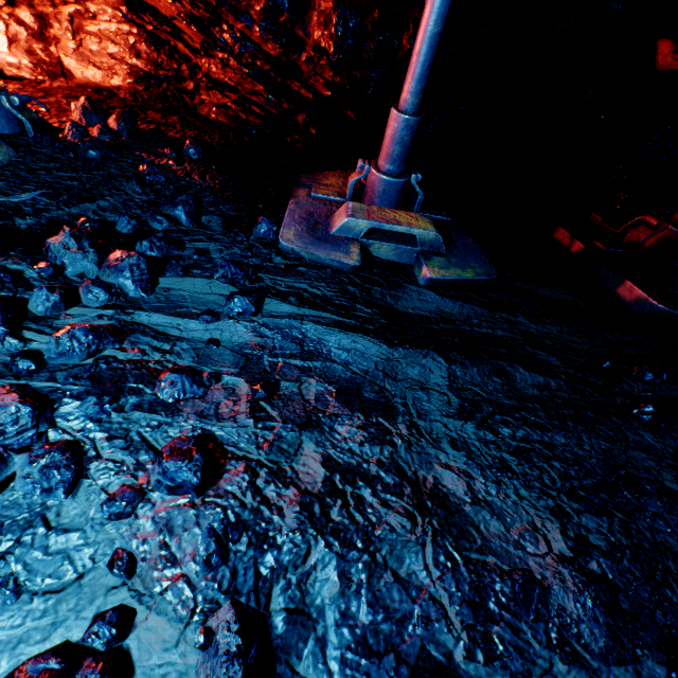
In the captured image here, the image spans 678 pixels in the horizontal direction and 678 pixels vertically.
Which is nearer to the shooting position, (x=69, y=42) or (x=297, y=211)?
(x=297, y=211)

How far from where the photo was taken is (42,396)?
1.40 meters

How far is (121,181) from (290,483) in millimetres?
2737

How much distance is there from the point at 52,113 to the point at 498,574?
198 inches

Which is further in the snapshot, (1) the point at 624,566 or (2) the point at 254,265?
(2) the point at 254,265

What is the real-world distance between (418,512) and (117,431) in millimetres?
1262

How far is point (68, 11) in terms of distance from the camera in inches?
157

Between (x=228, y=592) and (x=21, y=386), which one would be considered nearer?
(x=228, y=592)

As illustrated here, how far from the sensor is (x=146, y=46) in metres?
4.15

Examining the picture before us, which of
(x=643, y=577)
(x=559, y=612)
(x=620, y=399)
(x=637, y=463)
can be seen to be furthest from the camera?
(x=620, y=399)

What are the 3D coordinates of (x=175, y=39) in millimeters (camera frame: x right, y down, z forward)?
(-2005, -3666, 4152)

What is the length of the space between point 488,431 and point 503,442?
8 centimetres

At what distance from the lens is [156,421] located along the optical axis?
4.75 feet

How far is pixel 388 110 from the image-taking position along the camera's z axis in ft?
14.6

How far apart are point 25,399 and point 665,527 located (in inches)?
108

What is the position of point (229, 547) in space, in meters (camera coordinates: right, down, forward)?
(-0.37, 0.71, 1.15)

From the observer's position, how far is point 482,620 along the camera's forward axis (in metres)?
1.14

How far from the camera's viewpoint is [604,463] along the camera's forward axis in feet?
5.55

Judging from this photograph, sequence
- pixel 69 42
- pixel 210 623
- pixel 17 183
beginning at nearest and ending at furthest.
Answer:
pixel 210 623 → pixel 17 183 → pixel 69 42

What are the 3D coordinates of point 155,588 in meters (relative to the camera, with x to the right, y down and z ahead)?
(-0.57, 0.77, 1.05)

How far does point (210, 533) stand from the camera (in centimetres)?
116

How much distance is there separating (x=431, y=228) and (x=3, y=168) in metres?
3.18

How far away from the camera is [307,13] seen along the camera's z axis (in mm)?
3855
